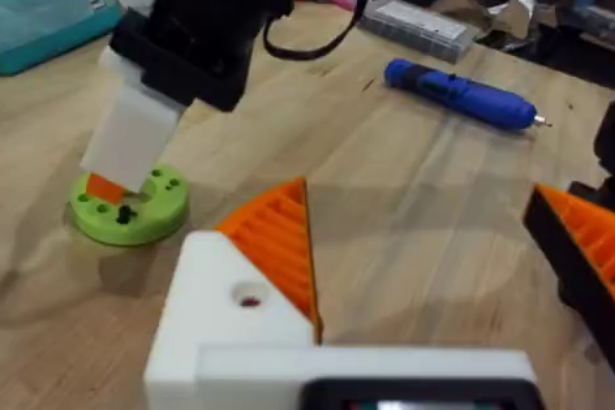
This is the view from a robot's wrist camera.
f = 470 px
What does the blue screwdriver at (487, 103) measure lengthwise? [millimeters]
Around 238 mm, longest side.
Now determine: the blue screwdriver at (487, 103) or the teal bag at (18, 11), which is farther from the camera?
My answer is the blue screwdriver.
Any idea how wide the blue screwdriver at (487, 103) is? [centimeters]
Best guess: 4.4 cm.
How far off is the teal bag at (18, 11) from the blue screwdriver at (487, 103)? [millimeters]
I get 556 mm.
